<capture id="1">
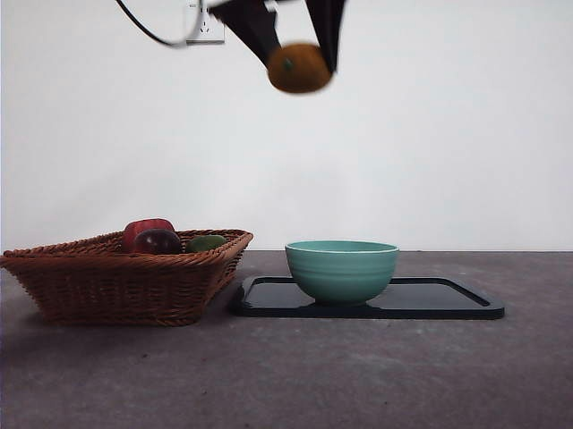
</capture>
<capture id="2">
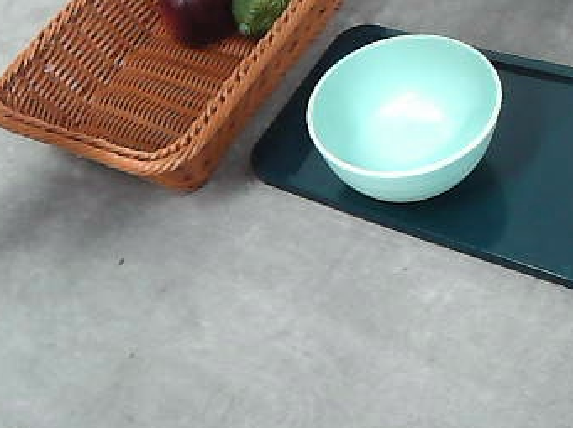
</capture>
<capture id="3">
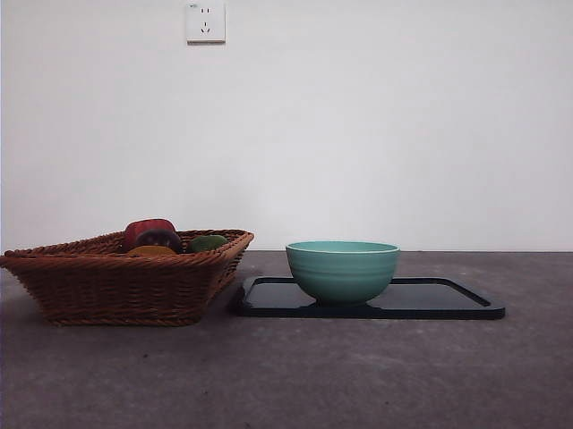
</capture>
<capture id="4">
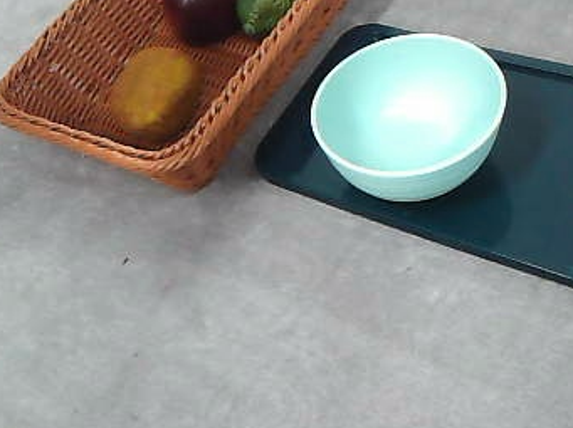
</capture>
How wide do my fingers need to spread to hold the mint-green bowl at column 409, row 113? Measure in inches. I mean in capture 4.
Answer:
approx. 4.7 in
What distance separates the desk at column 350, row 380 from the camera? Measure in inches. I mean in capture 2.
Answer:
approx. 17.1 in
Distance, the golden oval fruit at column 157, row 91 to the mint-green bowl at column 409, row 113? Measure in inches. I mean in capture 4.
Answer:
approx. 6.9 in
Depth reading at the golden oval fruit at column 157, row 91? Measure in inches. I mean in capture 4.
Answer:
approx. 20.9 in
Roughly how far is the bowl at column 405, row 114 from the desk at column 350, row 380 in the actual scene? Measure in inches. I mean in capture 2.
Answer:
approx. 7.5 in
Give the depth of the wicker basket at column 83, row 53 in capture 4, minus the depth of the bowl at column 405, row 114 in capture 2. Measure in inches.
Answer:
3.3 in
